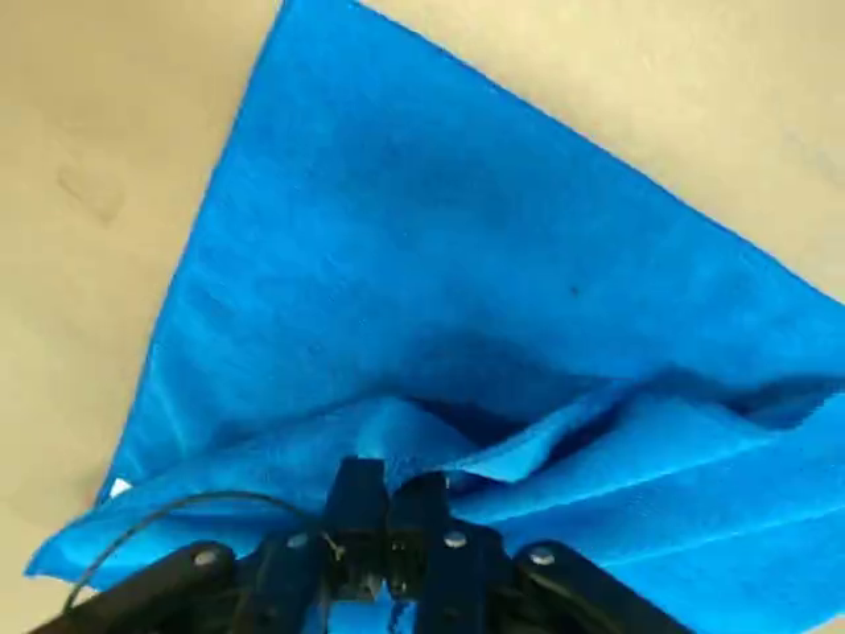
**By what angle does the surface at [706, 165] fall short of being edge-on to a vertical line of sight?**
~90 deg.

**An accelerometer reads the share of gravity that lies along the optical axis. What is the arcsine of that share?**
~65 deg.

